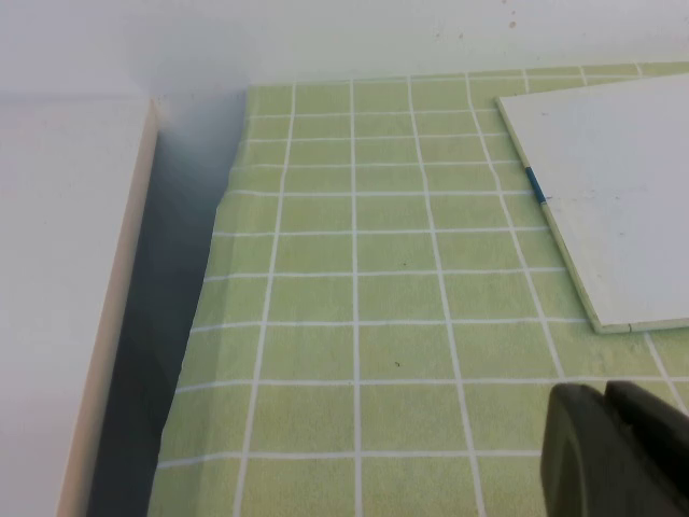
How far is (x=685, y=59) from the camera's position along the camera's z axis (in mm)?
569

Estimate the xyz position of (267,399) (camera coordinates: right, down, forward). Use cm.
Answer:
(-3.6, 6.6, 32.4)

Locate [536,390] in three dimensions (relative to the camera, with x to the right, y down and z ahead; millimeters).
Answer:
(96, 61, 321)

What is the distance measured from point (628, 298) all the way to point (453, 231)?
0.368 ft

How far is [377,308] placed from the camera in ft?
1.214

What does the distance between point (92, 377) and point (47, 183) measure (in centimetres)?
20.3

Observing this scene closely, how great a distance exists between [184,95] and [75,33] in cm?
9.8

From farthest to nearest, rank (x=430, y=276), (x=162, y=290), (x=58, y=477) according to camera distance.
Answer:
(x=162, y=290) > (x=430, y=276) > (x=58, y=477)

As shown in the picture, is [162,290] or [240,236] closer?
[240,236]

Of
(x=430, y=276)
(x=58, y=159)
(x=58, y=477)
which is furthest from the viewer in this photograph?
(x=58, y=159)

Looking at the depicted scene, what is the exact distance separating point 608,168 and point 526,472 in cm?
24.6

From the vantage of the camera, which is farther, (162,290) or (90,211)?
(162,290)

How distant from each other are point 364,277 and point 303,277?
0.122 feet

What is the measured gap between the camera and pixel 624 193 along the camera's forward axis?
428 mm

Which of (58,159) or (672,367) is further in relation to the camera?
(58,159)

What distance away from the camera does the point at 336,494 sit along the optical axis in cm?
28.3

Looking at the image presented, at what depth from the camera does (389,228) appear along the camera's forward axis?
42.6 cm

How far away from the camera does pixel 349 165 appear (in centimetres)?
48.6

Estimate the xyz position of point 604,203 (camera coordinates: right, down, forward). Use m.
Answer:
(0.170, -0.042, 0.423)

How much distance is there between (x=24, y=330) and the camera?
1.214 feet

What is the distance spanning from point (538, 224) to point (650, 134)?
13.3 centimetres

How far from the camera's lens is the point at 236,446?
0.304 m

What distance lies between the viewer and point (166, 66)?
0.562m
